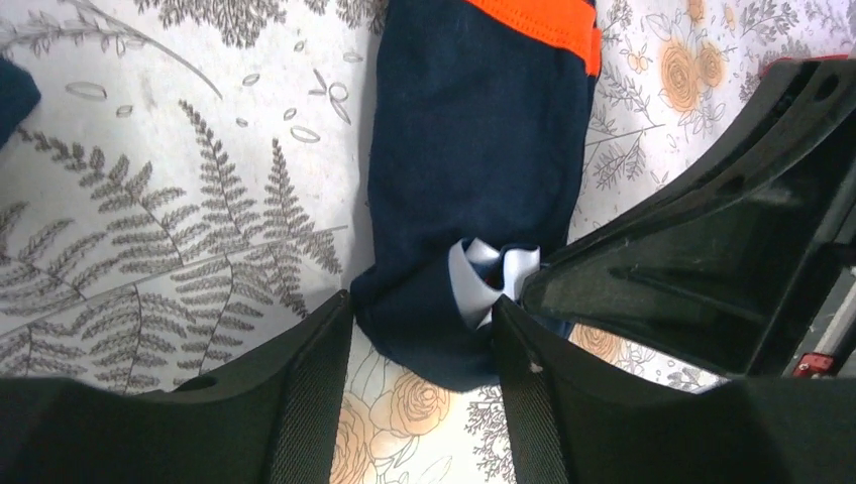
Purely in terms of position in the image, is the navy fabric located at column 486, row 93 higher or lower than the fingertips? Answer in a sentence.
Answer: In the image, the navy fabric located at column 486, row 93 appears higher than the fingertips.
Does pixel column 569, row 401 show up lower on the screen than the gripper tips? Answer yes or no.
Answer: Yes.
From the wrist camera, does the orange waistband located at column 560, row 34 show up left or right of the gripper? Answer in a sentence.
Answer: With the gripper as reference, the orange waistband located at column 560, row 34 sits to the right.
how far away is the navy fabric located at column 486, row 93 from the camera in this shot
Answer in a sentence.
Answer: From the look of it, the navy fabric located at column 486, row 93 is 6.3 inches from the camera.
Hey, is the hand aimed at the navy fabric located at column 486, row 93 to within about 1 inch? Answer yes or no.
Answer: No
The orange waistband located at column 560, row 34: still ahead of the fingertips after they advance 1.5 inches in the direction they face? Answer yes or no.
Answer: Yes
